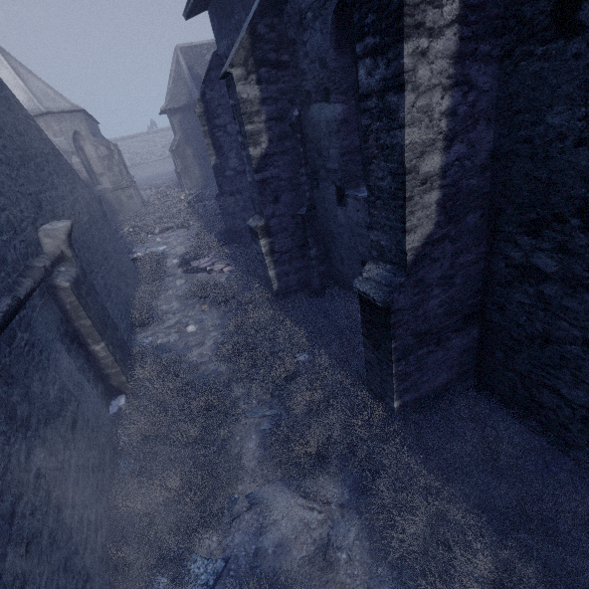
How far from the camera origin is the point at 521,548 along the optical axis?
2.86m

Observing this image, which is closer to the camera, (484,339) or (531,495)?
(531,495)

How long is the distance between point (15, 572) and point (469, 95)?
5.18m

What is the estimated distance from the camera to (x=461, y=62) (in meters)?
2.71

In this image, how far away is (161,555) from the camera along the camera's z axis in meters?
3.53

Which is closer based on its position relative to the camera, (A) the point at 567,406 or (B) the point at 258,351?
(A) the point at 567,406

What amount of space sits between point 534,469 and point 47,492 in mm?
4940

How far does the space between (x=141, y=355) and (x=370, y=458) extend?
5602 mm

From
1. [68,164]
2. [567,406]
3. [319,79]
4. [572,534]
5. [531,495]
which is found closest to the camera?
[572,534]

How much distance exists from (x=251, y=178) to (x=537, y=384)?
6.05 m

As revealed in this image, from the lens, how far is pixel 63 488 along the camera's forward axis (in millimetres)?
3212

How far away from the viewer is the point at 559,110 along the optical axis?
259 centimetres

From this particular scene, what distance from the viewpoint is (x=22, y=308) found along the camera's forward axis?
159 inches

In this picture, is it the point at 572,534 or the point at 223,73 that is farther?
the point at 223,73

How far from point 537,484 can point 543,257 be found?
2.24 m

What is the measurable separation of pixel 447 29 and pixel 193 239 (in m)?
13.9

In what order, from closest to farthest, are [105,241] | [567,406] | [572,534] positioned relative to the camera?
[572,534], [567,406], [105,241]

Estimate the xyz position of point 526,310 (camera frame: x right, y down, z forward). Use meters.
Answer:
(2.56, 0.18, 3.49)

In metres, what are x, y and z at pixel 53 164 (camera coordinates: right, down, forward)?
(-5.51, -2.96, 7.32)

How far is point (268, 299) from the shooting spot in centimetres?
791

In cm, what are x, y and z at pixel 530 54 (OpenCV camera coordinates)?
(196, -199, 263)

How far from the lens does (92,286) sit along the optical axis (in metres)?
6.19

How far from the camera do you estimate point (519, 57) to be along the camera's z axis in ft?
8.88
